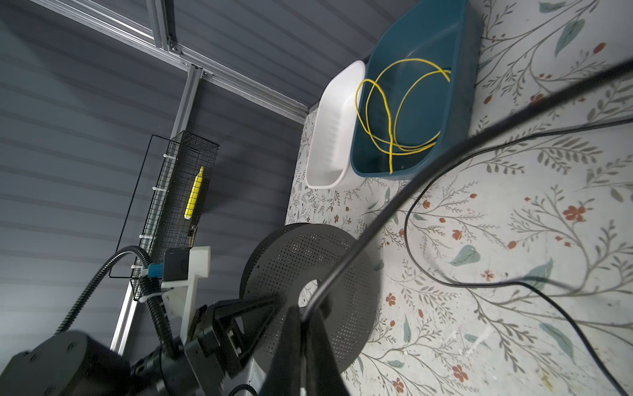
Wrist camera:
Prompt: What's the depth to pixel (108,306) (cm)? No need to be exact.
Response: Somewhere near 57 cm.

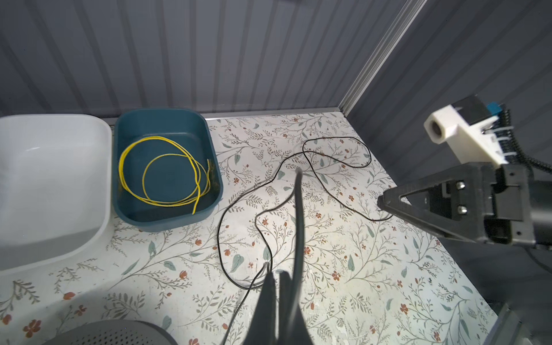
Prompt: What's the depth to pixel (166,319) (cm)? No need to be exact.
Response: Somewhere near 29 cm.

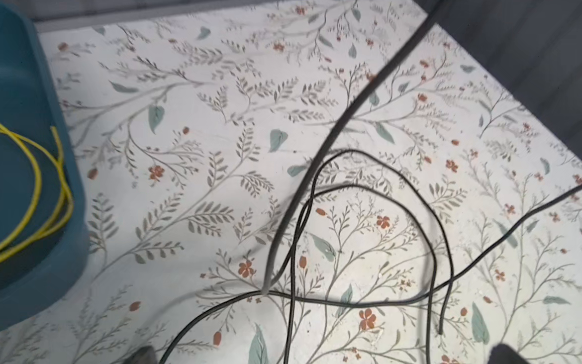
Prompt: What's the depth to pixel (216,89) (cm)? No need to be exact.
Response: Somewhere near 37 cm.

